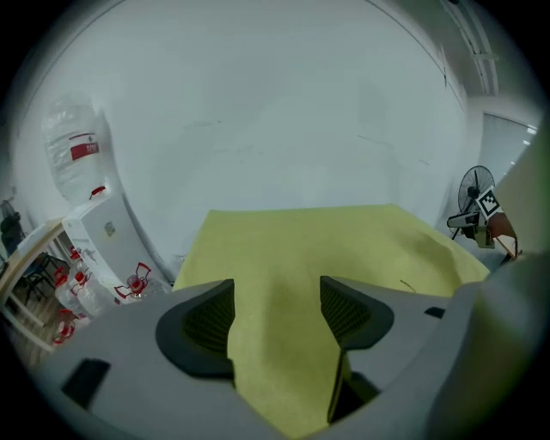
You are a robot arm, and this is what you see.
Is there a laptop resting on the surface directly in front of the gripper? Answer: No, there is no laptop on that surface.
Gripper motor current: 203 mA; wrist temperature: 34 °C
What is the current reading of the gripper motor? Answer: It is 203 mA.
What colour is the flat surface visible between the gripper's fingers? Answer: The surface is yellow-green.
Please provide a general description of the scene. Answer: A gripper with two dark, ridged fingers is positioned over a largely empty covered surface beside a plain wall. Large clear plastic bottles and a white water dispenser or similar box-shaped object stand on the left. A fan is visible on the right, and the wide-angle view darkens towards its corners.
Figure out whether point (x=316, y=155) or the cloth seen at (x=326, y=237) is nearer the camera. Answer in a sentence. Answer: The cloth seen at (x=326, y=237) sits closer.
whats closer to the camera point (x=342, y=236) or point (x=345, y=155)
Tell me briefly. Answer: Point (x=342, y=236).
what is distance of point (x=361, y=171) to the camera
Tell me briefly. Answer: 62.9 centimeters.
